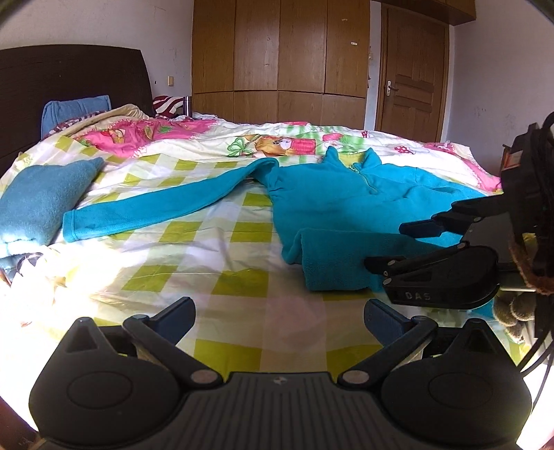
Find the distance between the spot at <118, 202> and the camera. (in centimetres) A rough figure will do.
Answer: About 43 cm.
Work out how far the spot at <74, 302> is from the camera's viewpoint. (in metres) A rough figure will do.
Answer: About 0.21 m.
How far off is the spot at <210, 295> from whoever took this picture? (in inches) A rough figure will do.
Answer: About 10 in.
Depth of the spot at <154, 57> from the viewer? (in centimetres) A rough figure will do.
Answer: About 136 cm.
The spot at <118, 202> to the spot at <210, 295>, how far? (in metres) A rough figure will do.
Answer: About 0.33 m.
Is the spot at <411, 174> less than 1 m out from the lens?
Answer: Yes.
